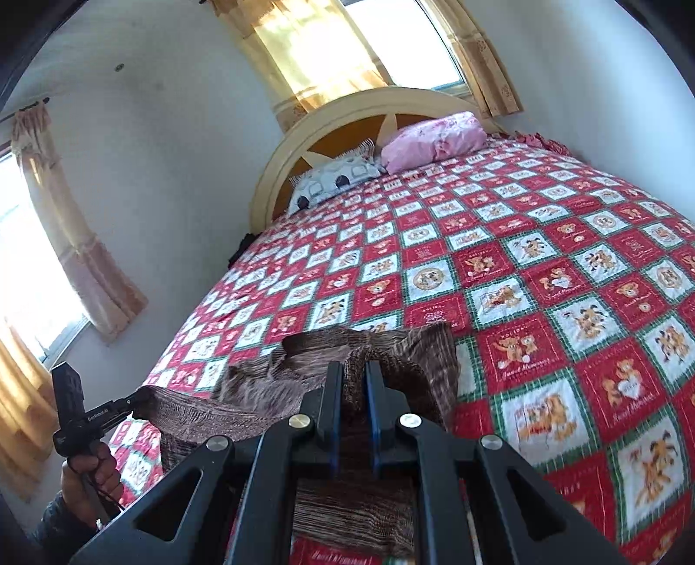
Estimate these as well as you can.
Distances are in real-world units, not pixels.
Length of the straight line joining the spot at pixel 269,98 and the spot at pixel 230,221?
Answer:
105 centimeters
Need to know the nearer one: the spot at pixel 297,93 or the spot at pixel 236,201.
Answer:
the spot at pixel 297,93
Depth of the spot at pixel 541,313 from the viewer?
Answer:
27 centimeters
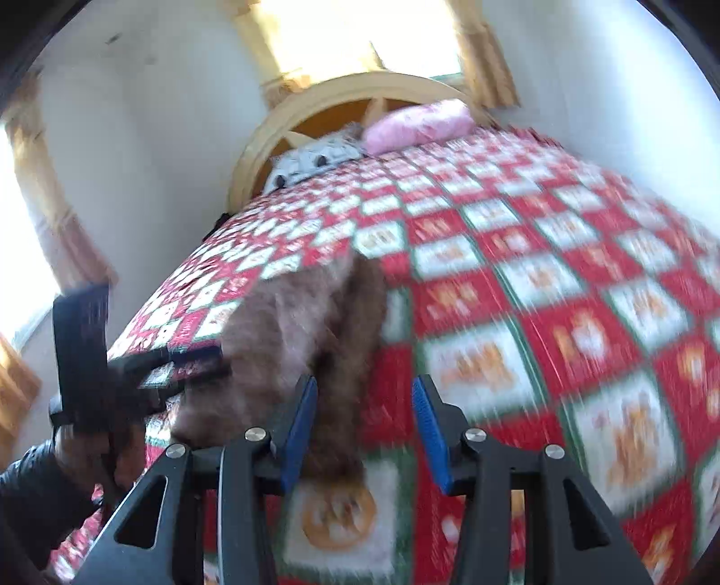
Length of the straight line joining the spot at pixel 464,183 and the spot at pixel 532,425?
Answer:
55 centimeters
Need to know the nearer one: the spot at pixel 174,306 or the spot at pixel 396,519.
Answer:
the spot at pixel 396,519
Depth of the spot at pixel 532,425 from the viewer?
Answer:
14 centimeters
